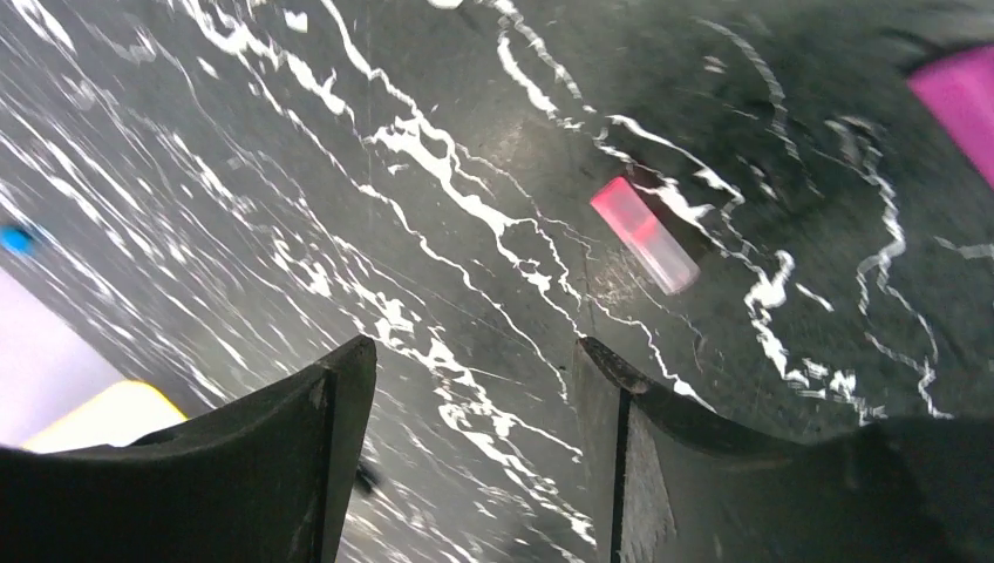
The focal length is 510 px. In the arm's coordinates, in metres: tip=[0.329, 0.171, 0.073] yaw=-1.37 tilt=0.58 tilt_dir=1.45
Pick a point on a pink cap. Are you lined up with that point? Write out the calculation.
Pink cap: pixel (615, 202)
Where the gripper would land: (556, 249)
Gap right in the image ≈ 0.021 m
Gap up in the image ≈ 0.030 m
Image right, in the arm's axes = (cos(yaw), sin(yaw)) = (cos(-1.37), sin(-1.37)) = (0.199, -0.980)
Image up, in the arm's axes = (-sin(yaw), cos(yaw)) = (0.980, 0.199)
Move = gap right × image right + gap up × image up = 0.021 × (0.199, -0.980) + 0.030 × (0.980, 0.199) = (0.034, -0.015) m
Target = tip + move = (0.329, 0.171) + (0.034, -0.015) = (0.363, 0.156) m
Length of the move = √(0.034² + (-0.015)²) = 0.037 m
Lined up (within 0.02 m)? 0.037 ≥ 0.02, so no
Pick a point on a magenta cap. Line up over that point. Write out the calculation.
Magenta cap: pixel (951, 85)
Where the gripper would land: (556, 249)
Gap right in the image ≈ 0.085 m
Gap up in the image ≈ 0.077 m
Image right, in the arm's axes = (cos(yaw), sin(yaw)) = (cos(-1.37), sin(-1.37)) = (0.199, -0.980)
Image up, in the arm's axes = (-sin(yaw), cos(yaw)) = (0.980, 0.199)
Move = gap right × image right + gap up × image up = 0.085 × (0.199, -0.980) + 0.077 × (0.980, 0.199) = (0.092, -0.068) m
Target = tip + move = (0.329, 0.171) + (0.092, -0.068) = (0.421, 0.103) m
Length of the move = √(0.092² + (-0.068)²) = 0.114 m
Lined up before the move (within 0.02 m)? 0.114 ≥ 0.02, so no
